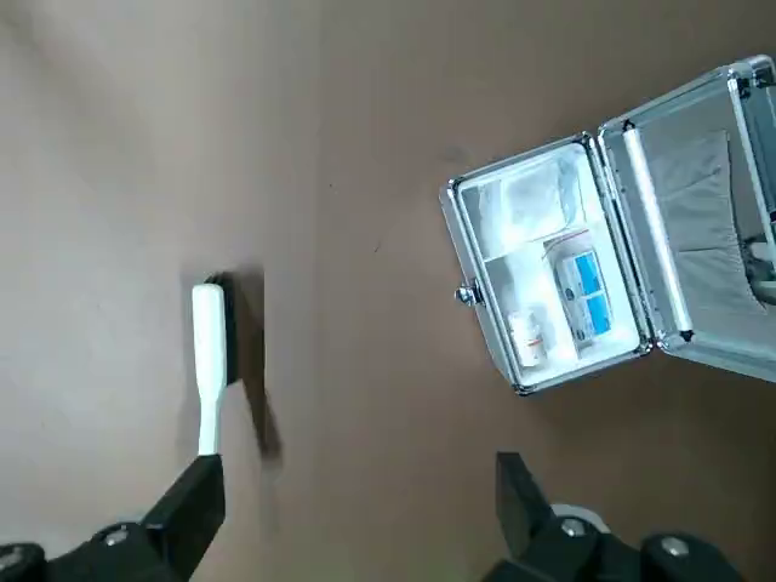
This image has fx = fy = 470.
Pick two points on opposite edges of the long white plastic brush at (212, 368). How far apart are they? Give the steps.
Actual span ~ 4.2 cm
Edge pixels: (196, 369), (227, 368)
Apparent span = sqrt((227 - 196)**2 + (369 - 368)**2) = 31 px
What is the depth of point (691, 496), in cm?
65.5
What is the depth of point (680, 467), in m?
0.649
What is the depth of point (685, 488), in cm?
65.3
